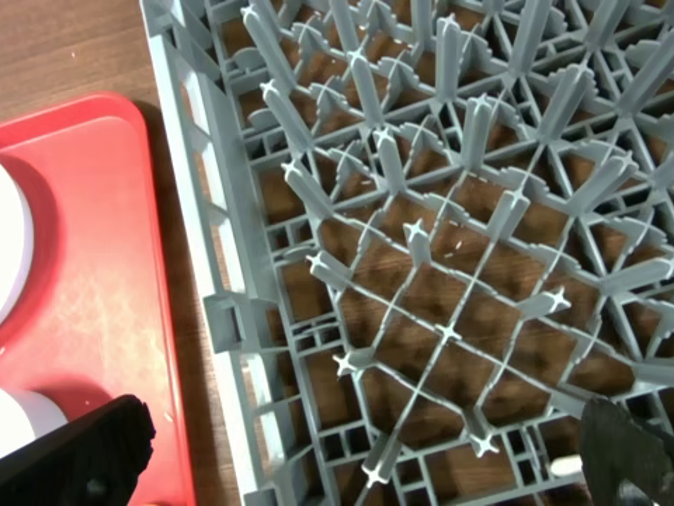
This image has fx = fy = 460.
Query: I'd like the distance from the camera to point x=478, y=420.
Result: 24 cm or so.
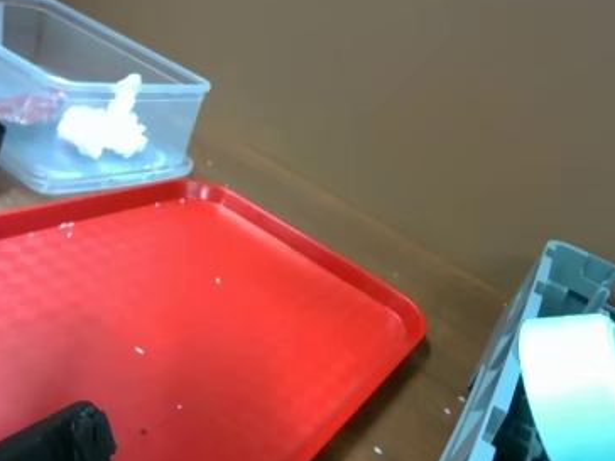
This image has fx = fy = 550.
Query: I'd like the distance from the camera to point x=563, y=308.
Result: 53 cm or so.
